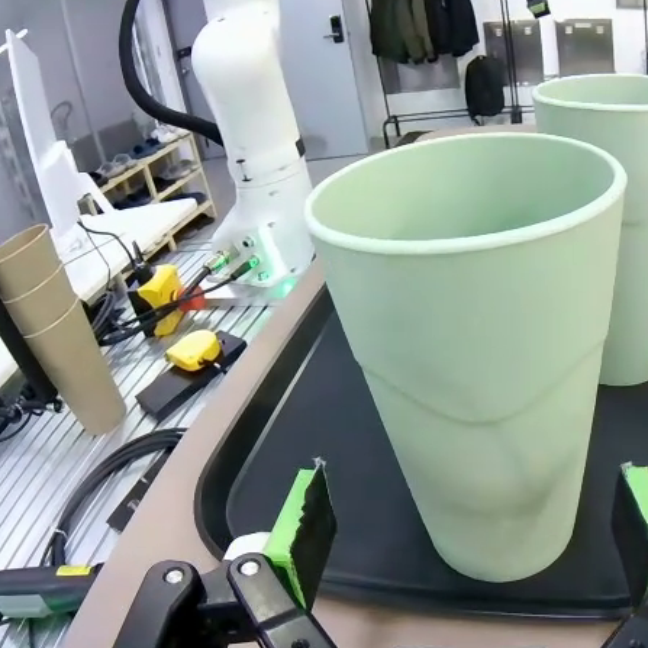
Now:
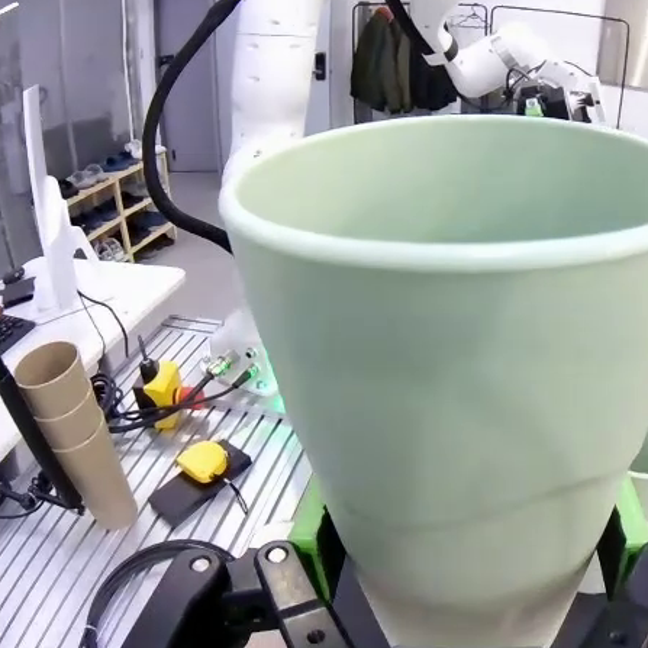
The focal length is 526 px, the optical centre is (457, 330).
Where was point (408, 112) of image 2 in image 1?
[432, 61]
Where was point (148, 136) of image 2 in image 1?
[123, 40]
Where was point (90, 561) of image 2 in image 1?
[74, 468]
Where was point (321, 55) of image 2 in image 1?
[336, 19]
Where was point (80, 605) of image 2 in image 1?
[56, 512]
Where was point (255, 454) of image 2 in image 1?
[252, 338]
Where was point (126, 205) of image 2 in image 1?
[161, 189]
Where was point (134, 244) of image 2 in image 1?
hidden
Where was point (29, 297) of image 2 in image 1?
hidden
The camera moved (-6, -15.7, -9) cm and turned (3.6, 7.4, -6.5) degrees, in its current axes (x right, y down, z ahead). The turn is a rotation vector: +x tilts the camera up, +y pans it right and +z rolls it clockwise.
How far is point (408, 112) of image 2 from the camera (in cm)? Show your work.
In image 1: (432, 61)
Lens distortion: too large to triangulate
Depth ≈ 365.9 cm
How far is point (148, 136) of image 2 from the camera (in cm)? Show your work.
In image 1: (123, 40)
Lens distortion: too large to triangulate
Depth ≈ 59.2 cm
